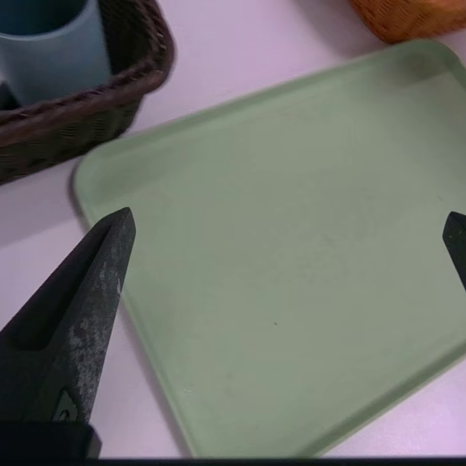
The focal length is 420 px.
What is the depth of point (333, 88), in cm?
39.2
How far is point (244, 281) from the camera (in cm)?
30.9
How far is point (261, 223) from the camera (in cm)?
32.9
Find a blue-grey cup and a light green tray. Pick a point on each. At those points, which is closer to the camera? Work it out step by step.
Blue-grey cup: at (43, 54), depth ≈ 23.2 cm
Light green tray: at (334, 227), depth ≈ 33.6 cm
Depths: 23.2 < 33.6
Closer to the camera: blue-grey cup
